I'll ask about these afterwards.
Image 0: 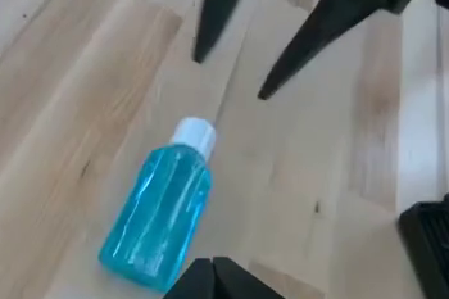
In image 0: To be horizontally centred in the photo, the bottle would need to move right.
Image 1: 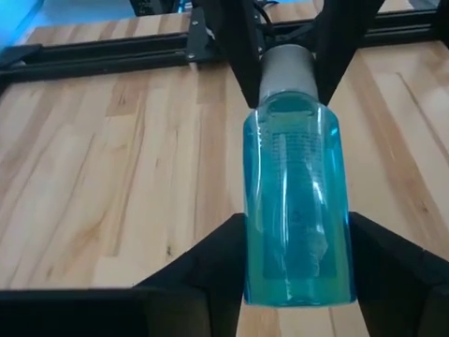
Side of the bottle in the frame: right.
